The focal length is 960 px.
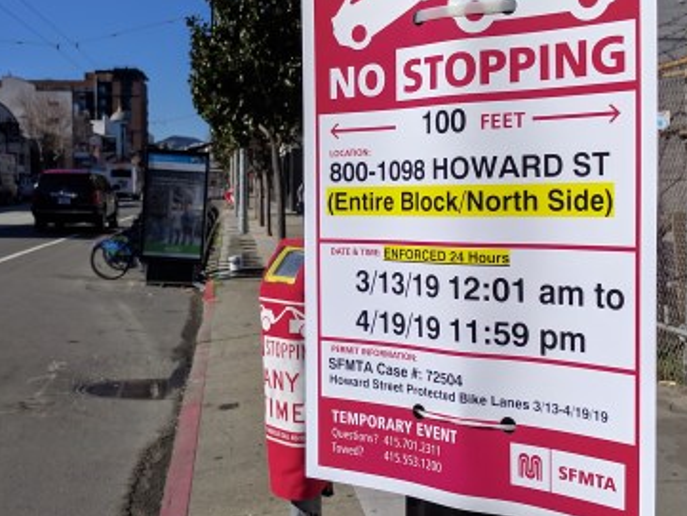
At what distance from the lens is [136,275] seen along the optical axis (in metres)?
18.2

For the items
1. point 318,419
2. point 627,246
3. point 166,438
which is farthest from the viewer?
point 166,438

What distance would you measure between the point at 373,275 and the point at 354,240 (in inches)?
3.4

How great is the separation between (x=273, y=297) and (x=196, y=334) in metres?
9.43

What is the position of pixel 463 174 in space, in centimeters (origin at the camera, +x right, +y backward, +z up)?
(23, -190, 16)

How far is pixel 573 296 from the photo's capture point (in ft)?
5.92

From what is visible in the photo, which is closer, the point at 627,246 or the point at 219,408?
the point at 627,246

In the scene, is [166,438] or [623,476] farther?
[166,438]

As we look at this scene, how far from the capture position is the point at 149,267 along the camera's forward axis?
54.3 ft

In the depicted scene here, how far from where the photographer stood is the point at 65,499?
19.0ft

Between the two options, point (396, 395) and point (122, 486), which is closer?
point (396, 395)

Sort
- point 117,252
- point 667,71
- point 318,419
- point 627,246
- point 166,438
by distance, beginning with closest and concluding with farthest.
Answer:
point 627,246 < point 318,419 < point 166,438 < point 667,71 < point 117,252

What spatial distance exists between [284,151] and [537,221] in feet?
83.8

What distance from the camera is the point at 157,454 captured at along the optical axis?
22.5 ft

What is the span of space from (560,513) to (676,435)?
195 inches

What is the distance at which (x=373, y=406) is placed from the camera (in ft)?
6.86

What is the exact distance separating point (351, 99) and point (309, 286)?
0.43m

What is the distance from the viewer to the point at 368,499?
218 inches

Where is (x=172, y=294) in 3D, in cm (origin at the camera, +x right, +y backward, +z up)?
(-280, -1568, -59)

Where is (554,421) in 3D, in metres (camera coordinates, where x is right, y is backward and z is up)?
(0.40, -1.84, -0.31)

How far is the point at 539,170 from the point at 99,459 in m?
5.44

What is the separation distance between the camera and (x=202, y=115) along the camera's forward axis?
19771 millimetres

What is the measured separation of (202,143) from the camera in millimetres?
18168
